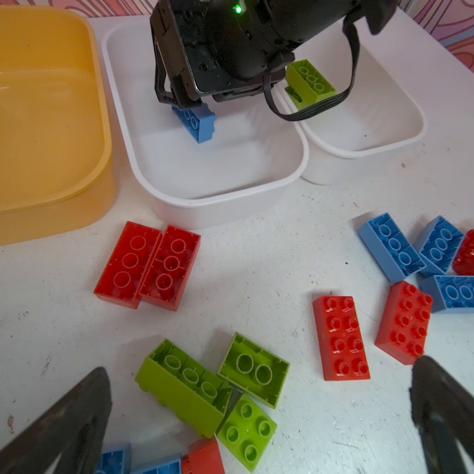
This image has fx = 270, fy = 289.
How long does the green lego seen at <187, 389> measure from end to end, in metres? 0.063 m
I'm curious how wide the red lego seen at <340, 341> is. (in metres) 0.036 m
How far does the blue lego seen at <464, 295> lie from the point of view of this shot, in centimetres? 27.0 cm
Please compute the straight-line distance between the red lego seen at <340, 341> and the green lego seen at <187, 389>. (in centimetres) 12.7 cm
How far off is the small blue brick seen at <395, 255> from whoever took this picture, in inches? 10.9 in
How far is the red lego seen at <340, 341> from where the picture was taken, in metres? 0.221 m
